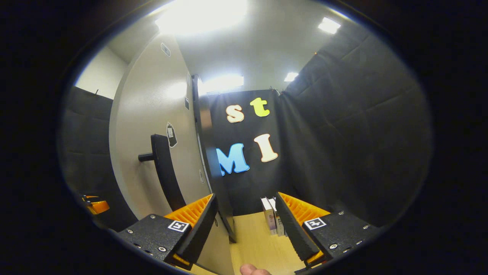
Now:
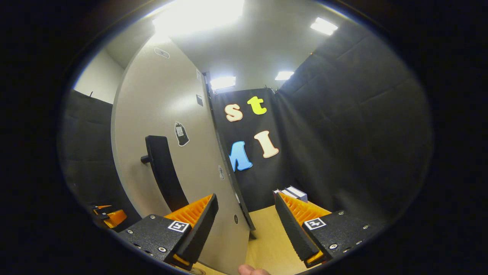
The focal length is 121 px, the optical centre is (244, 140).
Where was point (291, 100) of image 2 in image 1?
[295, 102]
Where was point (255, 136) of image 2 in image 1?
[255, 139]
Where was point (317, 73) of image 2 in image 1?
[321, 74]
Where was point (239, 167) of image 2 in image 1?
[236, 169]
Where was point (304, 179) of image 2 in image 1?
[301, 185]
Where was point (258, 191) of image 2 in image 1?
[251, 195]
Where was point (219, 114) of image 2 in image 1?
[220, 114]
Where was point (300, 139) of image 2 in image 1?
[301, 144]
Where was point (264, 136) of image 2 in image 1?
[264, 139]
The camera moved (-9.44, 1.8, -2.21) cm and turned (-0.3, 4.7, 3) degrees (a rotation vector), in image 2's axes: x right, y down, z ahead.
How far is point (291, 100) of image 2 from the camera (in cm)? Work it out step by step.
In image 1: (295, 102)
Lens distortion: too large to triangulate
Estimated depth ≈ 108.1 cm
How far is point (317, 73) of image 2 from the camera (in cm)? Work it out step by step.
In image 1: (321, 74)
Lens distortion: too large to triangulate
Estimated depth ≈ 72.5 cm
